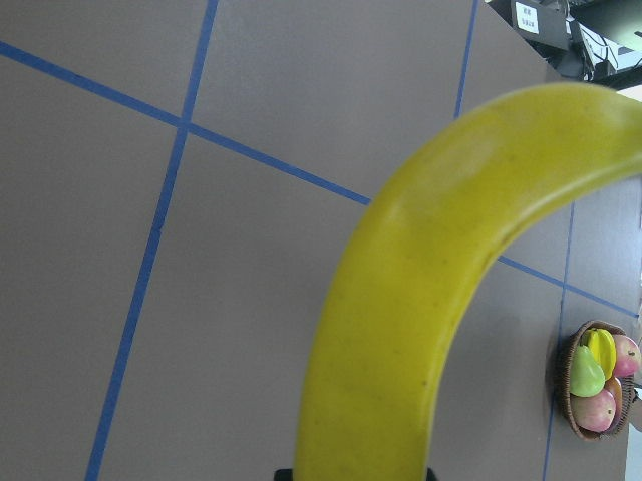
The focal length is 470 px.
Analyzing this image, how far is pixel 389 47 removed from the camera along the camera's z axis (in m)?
0.620

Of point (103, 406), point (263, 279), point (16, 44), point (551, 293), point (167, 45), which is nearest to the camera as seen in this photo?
point (16, 44)

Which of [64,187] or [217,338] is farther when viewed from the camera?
[217,338]

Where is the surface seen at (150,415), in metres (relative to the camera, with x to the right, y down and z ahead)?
(-0.155, 0.158, 0.425)

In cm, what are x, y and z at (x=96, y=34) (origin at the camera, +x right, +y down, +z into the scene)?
(-19.4, -18.0, 40.1)

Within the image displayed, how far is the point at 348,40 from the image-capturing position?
1.893 feet

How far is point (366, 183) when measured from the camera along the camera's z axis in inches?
23.33

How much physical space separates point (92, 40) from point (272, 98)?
7.12 inches

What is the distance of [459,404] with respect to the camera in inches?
27.75

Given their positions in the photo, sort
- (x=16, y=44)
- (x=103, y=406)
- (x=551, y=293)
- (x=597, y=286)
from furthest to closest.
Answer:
(x=597, y=286), (x=551, y=293), (x=103, y=406), (x=16, y=44)

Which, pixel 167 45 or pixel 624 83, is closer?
pixel 167 45

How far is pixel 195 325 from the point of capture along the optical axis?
1.484 ft

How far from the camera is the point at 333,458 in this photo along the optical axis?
11.2 cm

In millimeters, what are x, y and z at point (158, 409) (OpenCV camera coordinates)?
(-150, 154, 430)

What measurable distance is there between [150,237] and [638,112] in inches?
15.39

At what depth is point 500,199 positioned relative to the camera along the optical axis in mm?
113

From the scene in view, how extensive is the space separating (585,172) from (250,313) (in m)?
0.410

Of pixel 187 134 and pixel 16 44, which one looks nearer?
pixel 16 44

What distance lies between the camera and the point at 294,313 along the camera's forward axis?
523 mm

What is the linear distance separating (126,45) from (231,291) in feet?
0.814

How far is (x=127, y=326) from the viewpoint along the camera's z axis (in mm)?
414

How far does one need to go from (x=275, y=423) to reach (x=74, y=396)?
0.208m

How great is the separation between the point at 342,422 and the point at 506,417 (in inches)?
30.74
